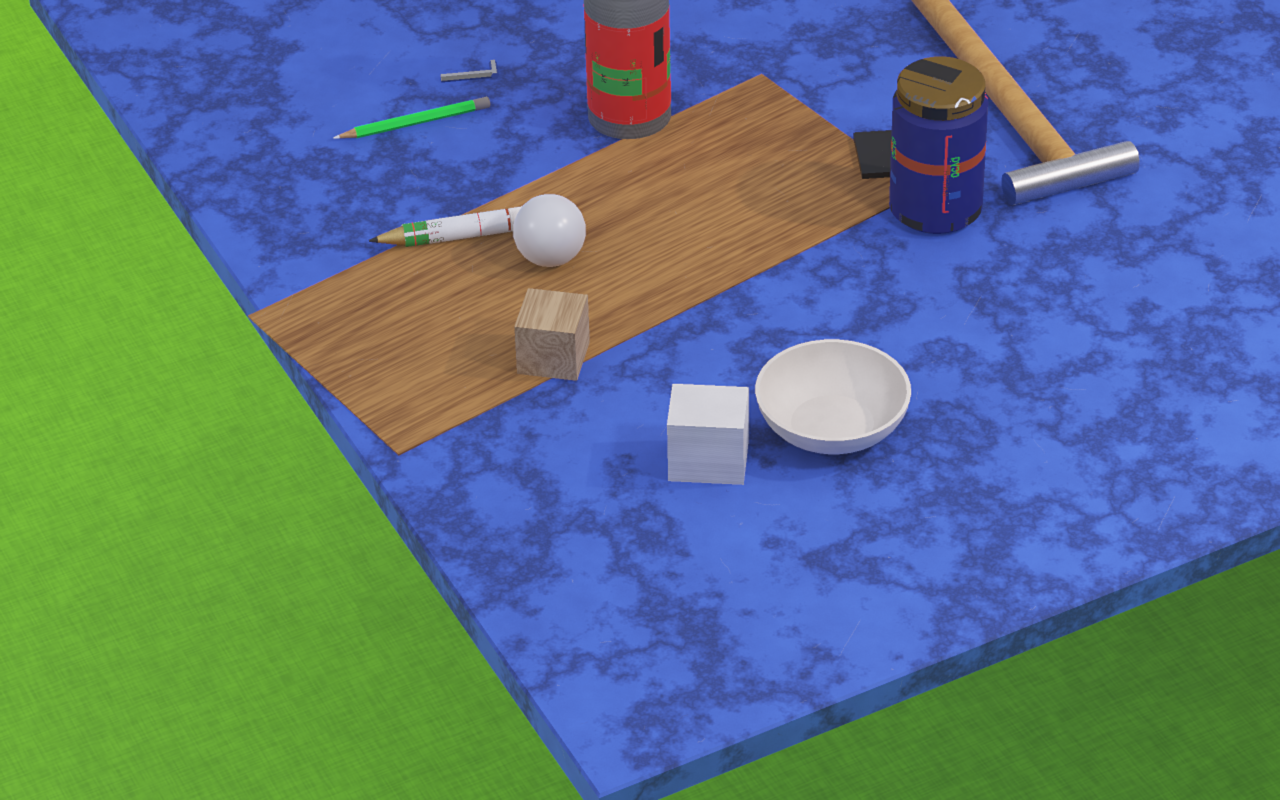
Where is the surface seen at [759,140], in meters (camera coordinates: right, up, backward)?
(0.098, 0.213, -2.821)

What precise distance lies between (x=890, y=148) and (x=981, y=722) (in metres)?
0.653

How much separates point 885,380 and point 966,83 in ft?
0.855

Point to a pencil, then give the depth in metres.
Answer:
[416,118], 2.844 metres

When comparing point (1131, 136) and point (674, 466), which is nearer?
point (674, 466)

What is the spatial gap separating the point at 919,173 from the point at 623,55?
26.8 cm

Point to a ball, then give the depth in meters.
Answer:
[549,230], 2.662 meters

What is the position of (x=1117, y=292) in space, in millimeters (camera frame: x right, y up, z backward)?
(370, 83, -2665)

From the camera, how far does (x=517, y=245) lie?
268.3 cm

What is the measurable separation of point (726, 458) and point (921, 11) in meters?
0.613

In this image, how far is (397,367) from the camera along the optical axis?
261.2 centimetres

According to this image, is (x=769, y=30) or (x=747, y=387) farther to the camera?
(x=769, y=30)

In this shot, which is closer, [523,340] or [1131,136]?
[523,340]

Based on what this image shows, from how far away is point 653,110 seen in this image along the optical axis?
281.5 cm

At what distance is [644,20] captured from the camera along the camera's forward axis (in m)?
2.753

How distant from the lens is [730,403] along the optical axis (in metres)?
2.491

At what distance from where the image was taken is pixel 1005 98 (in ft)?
9.265

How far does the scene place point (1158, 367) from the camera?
2596 mm

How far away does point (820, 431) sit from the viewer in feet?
8.342
